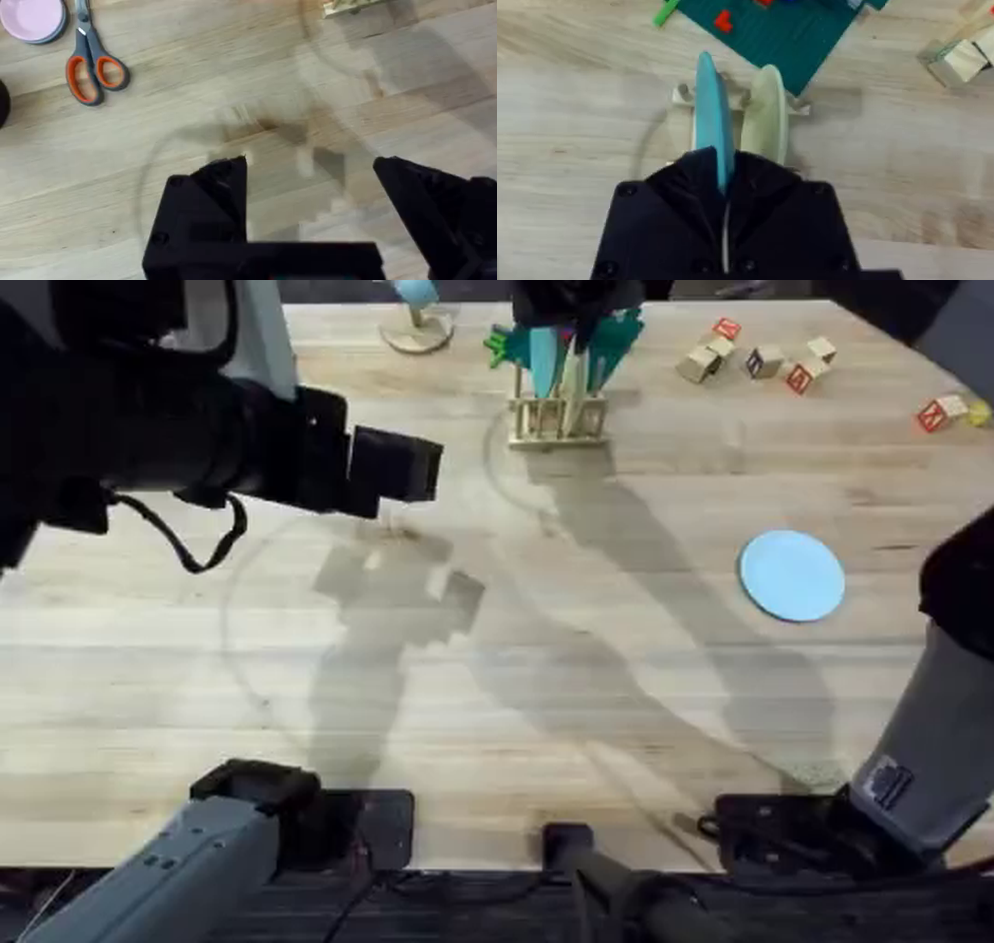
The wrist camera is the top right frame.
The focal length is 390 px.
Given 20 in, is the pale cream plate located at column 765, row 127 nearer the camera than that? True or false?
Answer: True
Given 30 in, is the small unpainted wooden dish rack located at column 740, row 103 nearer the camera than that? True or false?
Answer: True
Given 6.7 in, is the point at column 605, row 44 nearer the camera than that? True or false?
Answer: False
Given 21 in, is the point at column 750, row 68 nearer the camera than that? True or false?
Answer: True
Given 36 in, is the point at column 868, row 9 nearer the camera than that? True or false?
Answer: True
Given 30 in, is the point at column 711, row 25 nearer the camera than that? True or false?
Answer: True
